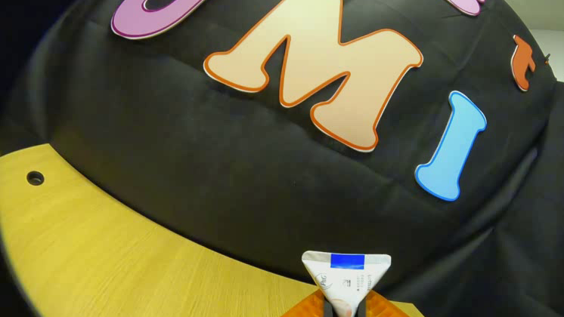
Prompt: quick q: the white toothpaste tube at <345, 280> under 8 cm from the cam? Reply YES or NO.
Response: NO

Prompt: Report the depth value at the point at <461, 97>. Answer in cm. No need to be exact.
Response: 46

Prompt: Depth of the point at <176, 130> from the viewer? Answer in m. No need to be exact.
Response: 0.42

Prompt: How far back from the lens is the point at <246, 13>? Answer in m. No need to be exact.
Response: 0.38

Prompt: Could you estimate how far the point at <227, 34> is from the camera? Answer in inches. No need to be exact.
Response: 15

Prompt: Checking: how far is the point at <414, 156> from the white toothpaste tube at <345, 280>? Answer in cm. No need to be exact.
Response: 44

